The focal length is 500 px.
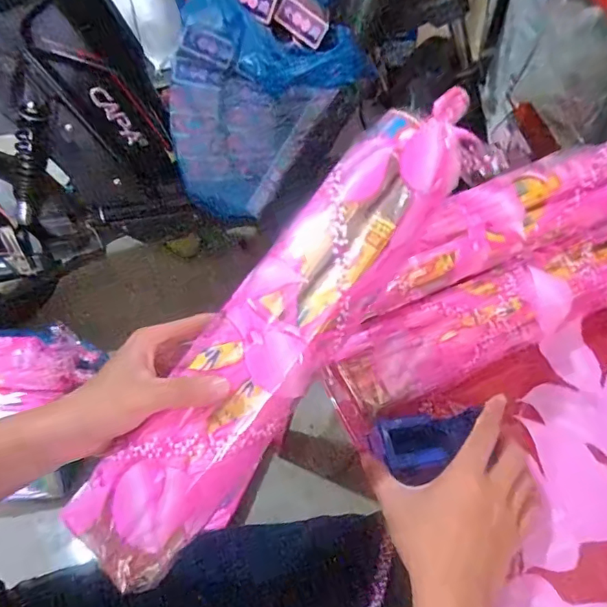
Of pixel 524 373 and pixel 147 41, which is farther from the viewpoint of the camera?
pixel 147 41

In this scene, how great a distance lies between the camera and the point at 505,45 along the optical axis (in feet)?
5.530

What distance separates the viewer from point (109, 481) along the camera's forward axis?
336mm

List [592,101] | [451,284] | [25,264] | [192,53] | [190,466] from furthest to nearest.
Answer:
[592,101] → [25,264] → [192,53] → [451,284] → [190,466]

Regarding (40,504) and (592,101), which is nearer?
(40,504)

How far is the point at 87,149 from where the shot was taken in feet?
2.953

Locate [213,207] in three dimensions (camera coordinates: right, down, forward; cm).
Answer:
(-17.8, -18.4, 97.4)

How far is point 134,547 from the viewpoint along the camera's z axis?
1.092 ft

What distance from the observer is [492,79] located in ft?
5.734

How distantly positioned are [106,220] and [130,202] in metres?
0.065

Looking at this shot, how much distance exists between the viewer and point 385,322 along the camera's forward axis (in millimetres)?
504

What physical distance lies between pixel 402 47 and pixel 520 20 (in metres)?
0.839

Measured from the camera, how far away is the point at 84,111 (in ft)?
2.792

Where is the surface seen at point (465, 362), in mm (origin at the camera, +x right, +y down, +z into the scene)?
(155, 59, 494)

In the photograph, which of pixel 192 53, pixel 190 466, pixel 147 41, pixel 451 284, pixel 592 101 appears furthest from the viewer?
pixel 147 41

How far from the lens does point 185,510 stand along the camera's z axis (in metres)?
0.337

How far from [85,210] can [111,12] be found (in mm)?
344

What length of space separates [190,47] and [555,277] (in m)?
0.661

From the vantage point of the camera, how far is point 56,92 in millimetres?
815

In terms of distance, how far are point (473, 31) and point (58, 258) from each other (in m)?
1.474

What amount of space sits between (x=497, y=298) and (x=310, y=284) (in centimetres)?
25.4

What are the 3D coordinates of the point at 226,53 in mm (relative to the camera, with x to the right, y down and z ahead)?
(-129, -403, 841)

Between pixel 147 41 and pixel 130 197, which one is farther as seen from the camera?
pixel 147 41
